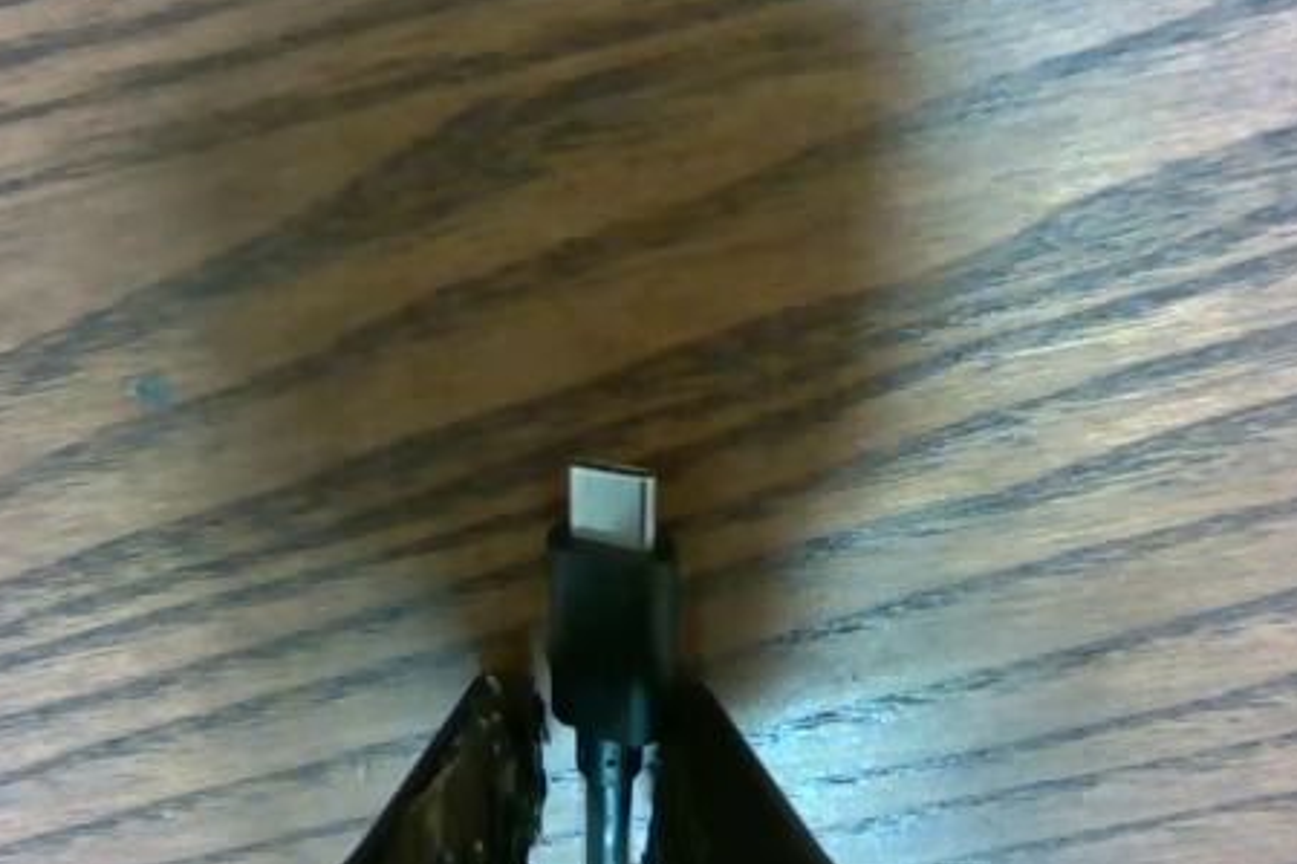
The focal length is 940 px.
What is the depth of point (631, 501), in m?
0.086
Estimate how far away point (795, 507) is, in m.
0.088
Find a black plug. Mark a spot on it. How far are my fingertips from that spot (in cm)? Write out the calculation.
Where the fingertips would meet: pixel (610, 726), depth ≈ 9.5 cm
Black plug: pixel (610, 550), depth ≈ 8.6 cm
Forward = object depth - fingertip depth = 8.6 - 9.5 = -0.9 cm
Right of the fingertips ≈ 0.0 cm
Down from the fingertips ≈ -1.9 cm
Total distance = sqrt(forward^2 + right^2 + down^2) = sqrt((-0.9)^2 + 0.0^2 + (-1.9)^2) = 2.1 cm
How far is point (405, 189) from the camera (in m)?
0.080
